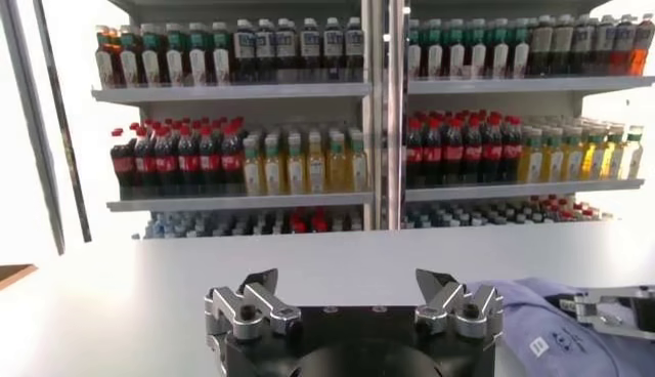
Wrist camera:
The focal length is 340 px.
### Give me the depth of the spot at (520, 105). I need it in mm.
1474 mm

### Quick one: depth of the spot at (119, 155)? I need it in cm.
109 cm

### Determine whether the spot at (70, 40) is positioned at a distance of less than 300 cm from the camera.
Yes

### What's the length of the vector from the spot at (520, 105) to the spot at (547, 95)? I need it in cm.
13 cm

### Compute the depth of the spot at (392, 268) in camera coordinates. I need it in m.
0.50 m

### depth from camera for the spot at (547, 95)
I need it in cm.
148 cm

